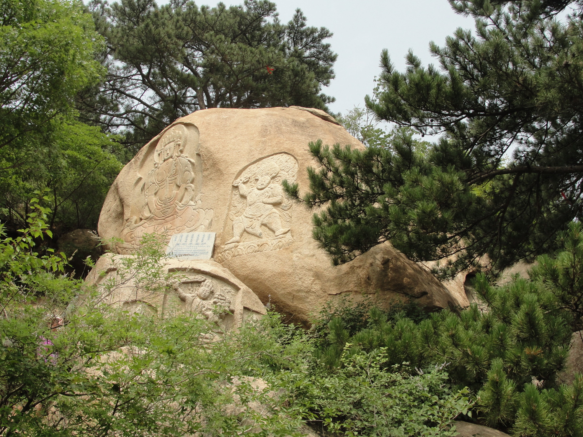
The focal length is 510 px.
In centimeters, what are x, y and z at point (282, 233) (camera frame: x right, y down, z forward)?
(-12, 20, 683)

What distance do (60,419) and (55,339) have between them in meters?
0.47

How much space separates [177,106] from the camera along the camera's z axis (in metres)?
15.1

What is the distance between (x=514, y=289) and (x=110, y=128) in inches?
542

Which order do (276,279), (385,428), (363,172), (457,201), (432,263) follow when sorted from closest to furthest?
1. (385,428)
2. (457,201)
3. (363,172)
4. (276,279)
5. (432,263)

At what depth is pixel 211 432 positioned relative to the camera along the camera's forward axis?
10.2ft

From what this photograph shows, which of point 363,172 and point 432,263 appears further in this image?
point 432,263

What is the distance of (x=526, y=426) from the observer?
9.90 feet

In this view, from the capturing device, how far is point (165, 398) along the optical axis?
3.00 metres

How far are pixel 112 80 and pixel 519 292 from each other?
14061 mm

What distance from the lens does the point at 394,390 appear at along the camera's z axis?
341 cm

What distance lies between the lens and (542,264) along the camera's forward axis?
11.1ft

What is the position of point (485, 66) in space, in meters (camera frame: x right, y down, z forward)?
(1.92, -1.50, 5.08)

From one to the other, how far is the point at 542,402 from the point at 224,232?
4917 millimetres

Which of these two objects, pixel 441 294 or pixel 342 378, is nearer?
pixel 342 378

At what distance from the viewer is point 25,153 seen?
8.24m

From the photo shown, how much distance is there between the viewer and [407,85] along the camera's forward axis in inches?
205

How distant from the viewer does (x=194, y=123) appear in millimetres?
8452

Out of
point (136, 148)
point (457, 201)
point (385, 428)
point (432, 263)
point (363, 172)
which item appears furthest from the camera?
point (136, 148)

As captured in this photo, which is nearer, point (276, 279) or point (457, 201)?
point (457, 201)

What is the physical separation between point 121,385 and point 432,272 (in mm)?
3880

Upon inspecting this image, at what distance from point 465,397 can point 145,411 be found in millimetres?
1977

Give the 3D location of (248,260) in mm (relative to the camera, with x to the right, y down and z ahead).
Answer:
(-562, 550, 6672)
